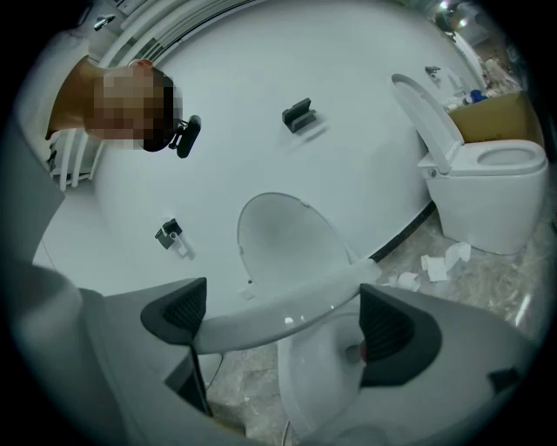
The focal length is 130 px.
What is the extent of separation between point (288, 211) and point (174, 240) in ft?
2.602

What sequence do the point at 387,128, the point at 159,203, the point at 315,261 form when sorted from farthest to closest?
1. the point at 159,203
2. the point at 387,128
3. the point at 315,261

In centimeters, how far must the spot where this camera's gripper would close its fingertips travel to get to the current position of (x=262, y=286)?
41.3

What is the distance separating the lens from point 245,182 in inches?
27.88

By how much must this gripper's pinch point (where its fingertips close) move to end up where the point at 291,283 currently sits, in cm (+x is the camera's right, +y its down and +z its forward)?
(5.0, 17.8, 34.4)

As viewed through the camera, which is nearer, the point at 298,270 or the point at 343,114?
the point at 298,270

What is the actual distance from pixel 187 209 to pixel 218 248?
33.0cm

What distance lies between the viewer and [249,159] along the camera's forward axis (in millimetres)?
681

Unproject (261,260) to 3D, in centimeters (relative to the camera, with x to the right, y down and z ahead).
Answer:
(-6.8, 14.6, 46.6)

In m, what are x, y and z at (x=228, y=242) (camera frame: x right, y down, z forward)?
(-0.327, 0.142, 0.792)

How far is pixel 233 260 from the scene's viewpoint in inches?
32.23

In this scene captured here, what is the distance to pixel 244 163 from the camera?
68.6 centimetres

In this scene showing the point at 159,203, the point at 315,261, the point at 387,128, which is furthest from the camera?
the point at 159,203

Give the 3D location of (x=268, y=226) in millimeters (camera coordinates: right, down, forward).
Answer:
(-41, 24, 458)

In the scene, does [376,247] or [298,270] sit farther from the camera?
[376,247]

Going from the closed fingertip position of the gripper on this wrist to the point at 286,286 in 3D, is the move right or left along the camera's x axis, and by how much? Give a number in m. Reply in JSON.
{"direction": "right", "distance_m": 0.031}

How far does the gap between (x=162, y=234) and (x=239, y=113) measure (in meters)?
0.907

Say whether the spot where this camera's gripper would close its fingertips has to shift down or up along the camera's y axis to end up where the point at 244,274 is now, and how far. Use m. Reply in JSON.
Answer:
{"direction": "down", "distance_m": 0.319}

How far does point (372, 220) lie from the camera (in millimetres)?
719

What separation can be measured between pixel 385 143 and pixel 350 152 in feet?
0.867

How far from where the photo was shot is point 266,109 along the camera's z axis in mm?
613

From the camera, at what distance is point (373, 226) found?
726 millimetres

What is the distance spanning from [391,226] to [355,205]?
32.1 cm

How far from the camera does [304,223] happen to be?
437 millimetres

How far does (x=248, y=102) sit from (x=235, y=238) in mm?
825

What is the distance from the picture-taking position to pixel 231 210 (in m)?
0.746
